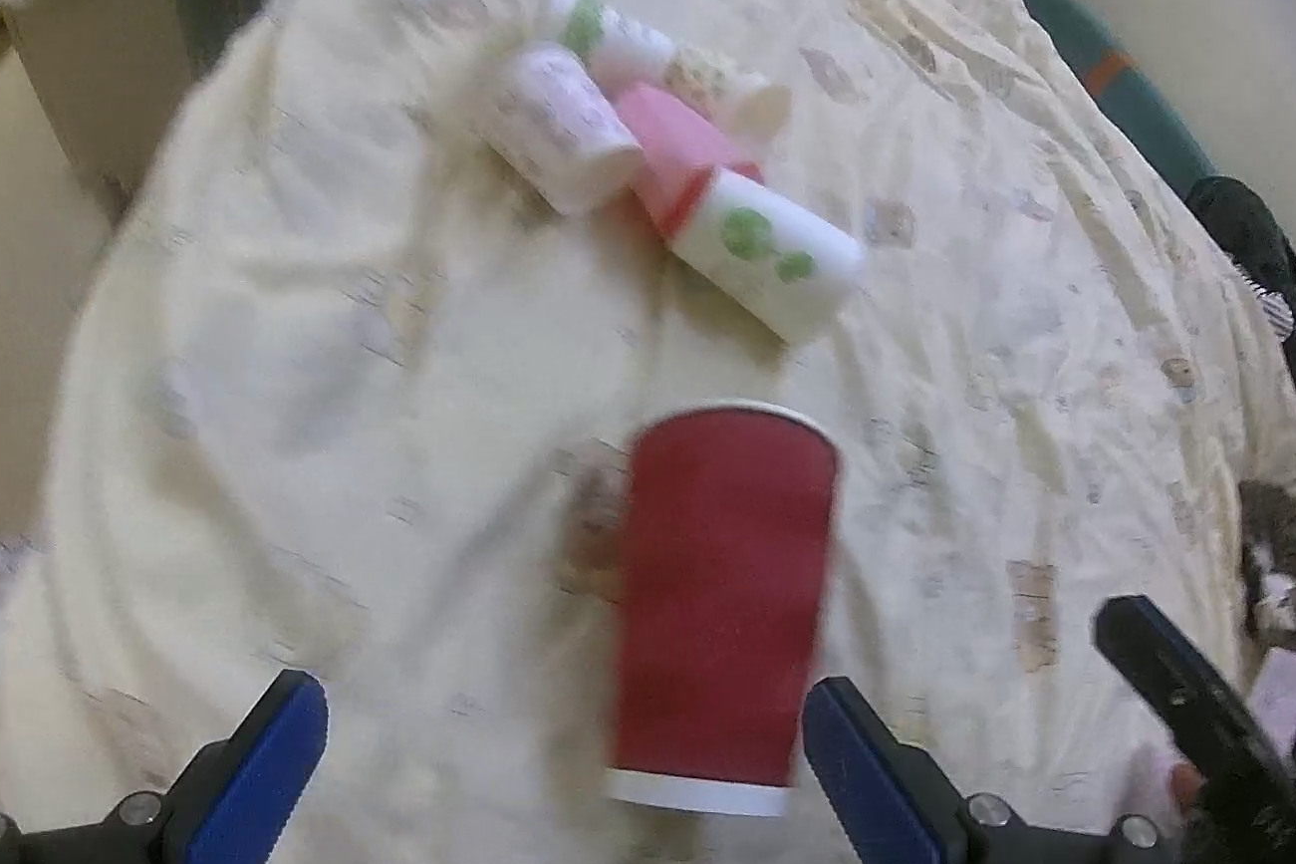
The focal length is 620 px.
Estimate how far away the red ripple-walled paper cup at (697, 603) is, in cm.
20.5
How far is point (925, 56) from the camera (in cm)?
48.2
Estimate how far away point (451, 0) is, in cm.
28.1
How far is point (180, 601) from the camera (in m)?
0.18
